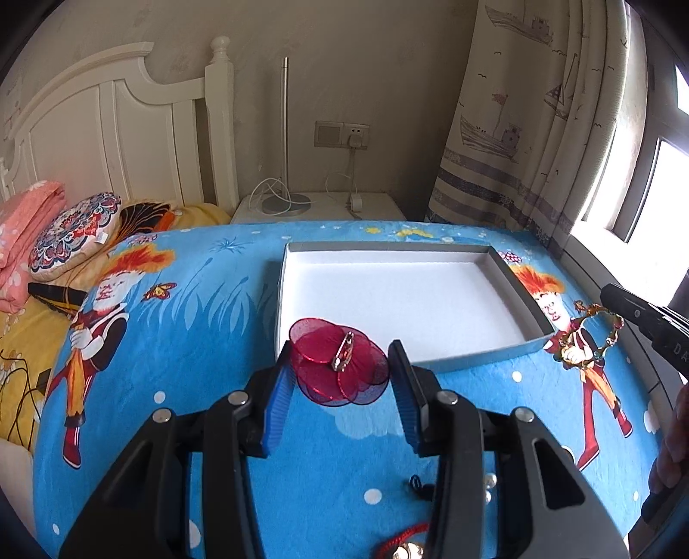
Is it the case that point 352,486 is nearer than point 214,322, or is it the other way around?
point 352,486

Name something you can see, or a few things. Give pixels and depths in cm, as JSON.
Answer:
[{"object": "red brooch", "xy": [340, 366], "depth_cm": 10.2}, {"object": "tray", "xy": [522, 296], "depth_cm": 28.0}]

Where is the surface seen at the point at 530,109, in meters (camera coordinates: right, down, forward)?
(0.452, -0.420, 0.413)

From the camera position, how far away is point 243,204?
792 millimetres

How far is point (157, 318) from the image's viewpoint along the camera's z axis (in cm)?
23.7

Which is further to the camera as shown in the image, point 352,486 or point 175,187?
point 175,187

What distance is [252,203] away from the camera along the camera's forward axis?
0.784 meters

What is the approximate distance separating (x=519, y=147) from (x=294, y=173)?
69.1cm

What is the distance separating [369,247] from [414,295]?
81 mm

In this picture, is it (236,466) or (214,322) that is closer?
(236,466)

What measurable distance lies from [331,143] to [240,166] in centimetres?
31.1

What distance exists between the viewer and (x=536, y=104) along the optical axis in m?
0.384

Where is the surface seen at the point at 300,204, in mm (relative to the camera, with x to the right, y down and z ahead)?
(-128, -237, 764)

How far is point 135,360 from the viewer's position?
7.72 inches

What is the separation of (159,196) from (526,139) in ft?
3.711

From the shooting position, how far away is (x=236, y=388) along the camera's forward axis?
197mm

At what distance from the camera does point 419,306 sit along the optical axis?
0.931ft

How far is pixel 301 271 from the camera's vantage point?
1.024 feet
